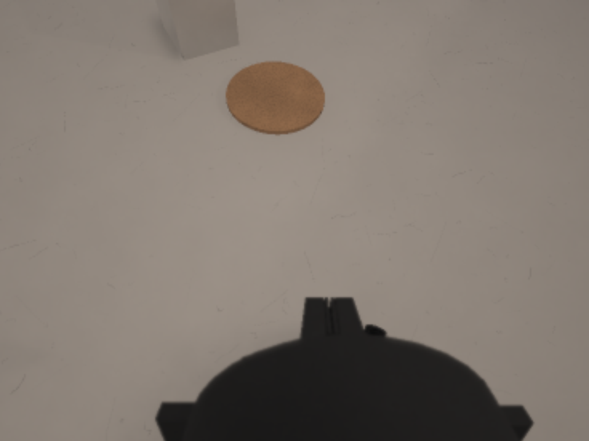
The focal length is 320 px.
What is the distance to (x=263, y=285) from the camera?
0.711 ft

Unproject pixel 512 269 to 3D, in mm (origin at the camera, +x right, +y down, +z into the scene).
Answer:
(160, 37, 232)

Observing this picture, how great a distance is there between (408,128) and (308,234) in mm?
144

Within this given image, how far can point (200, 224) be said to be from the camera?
239 mm

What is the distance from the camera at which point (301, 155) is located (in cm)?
27.7

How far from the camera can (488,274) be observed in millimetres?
229

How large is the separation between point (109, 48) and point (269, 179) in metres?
0.219

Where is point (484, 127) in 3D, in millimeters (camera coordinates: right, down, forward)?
(174, -84, 305)

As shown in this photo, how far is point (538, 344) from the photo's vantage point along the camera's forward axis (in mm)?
205

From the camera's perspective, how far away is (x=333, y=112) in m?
0.304

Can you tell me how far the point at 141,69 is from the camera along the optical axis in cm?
32.0

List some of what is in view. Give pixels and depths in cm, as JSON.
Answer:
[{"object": "coaster", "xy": [274, 98], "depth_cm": 30.4}]

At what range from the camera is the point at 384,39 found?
36.4 cm
